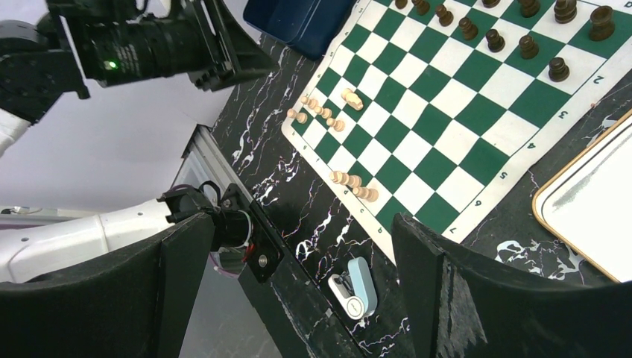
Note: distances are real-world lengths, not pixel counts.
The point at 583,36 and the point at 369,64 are 23.1 centimeters apart.
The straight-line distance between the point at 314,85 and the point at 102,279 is 47.8 centimeters.
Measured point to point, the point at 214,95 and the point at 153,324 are 67.5 centimeters apart.
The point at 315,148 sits 49.2 centimeters from the camera.
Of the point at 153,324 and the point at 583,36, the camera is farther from the point at 583,36.
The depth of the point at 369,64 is 44.4 centimeters.
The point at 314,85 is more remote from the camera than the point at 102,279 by 44.2 centimeters.
